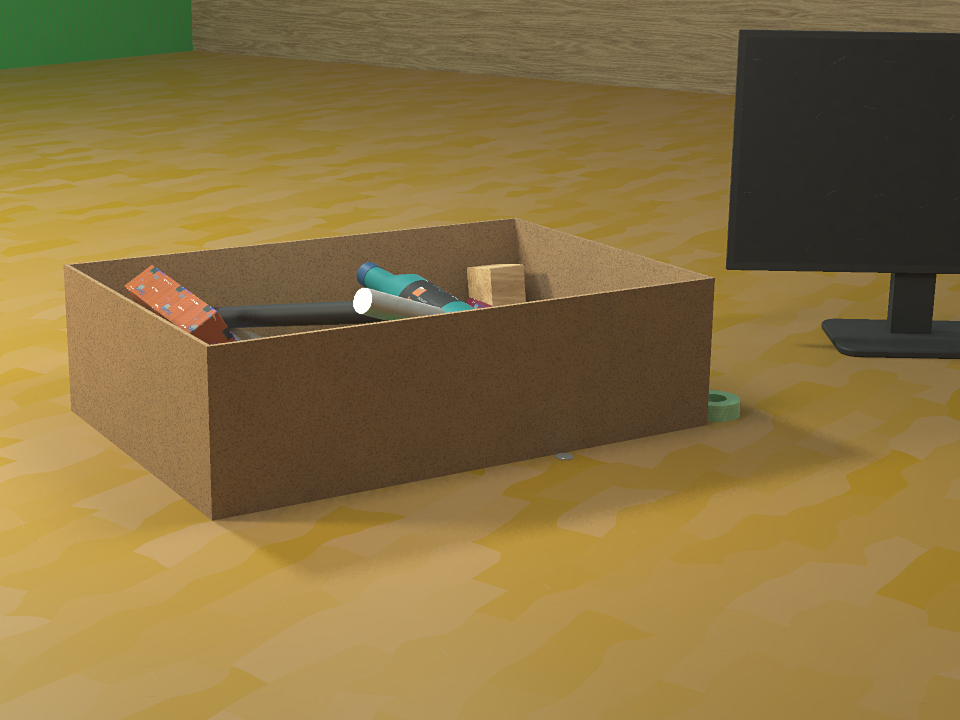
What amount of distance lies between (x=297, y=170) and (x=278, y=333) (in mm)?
1599

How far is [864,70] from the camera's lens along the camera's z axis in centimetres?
215.4

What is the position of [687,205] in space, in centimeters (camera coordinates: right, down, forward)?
(40.0, -29.8, 322.9)

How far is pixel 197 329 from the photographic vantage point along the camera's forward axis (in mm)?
1698

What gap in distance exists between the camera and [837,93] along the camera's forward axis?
2.163 m

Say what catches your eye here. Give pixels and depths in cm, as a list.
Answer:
- cube [497, 284]: 207.6 cm

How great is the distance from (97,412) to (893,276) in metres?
1.073

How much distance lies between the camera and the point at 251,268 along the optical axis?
1976 mm

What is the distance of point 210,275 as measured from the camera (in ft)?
6.398

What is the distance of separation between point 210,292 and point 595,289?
46.1cm

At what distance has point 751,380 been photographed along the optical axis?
2.063 m

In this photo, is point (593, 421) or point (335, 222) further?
point (335, 222)

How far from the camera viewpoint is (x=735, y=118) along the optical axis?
7.133 feet

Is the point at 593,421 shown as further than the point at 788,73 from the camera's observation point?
No

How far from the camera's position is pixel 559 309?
1736 mm

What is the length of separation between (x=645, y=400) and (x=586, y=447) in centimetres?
8.8

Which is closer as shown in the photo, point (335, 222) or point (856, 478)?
point (856, 478)

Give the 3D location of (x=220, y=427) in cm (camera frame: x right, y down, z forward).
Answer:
(-24.2, 6.3, 155.8)
